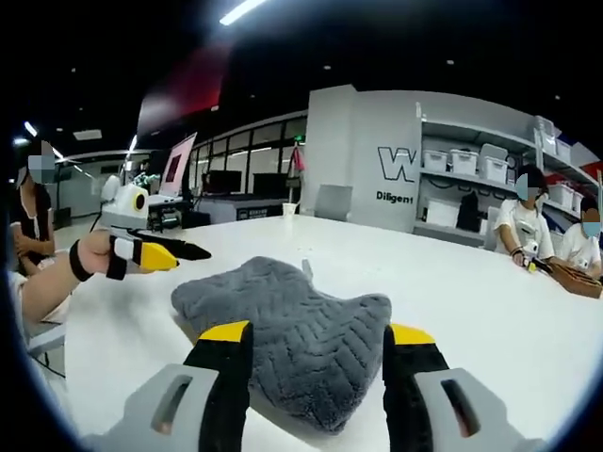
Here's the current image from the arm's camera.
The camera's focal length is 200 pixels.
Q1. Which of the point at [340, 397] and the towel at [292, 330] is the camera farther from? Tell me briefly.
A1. That would be the towel at [292, 330].

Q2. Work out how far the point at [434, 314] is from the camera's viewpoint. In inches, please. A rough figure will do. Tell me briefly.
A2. Estimated at 10 in.

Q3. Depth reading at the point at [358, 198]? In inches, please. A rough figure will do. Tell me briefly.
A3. It's about 108 in away.

